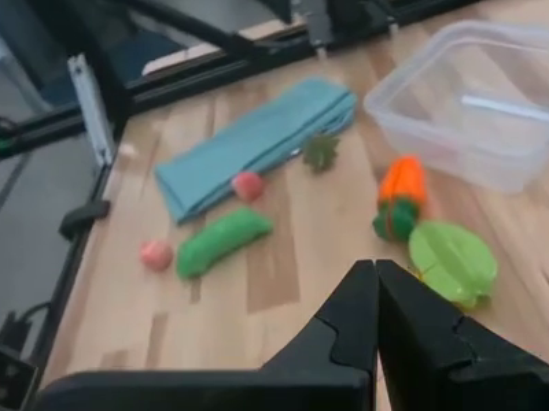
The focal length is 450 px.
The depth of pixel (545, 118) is 39.9 centimetres.
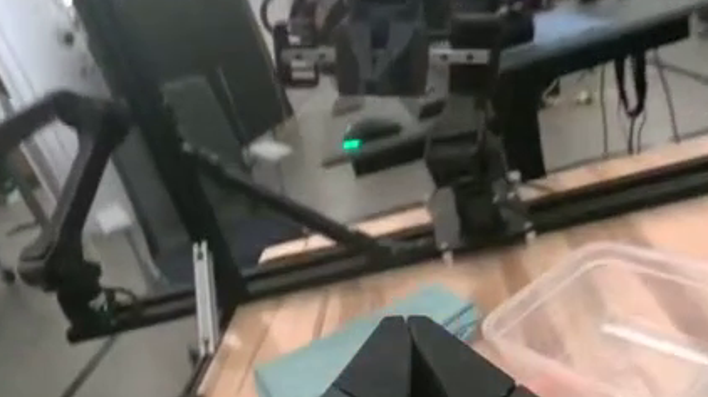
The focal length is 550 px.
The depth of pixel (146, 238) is 203.8 centimetres.
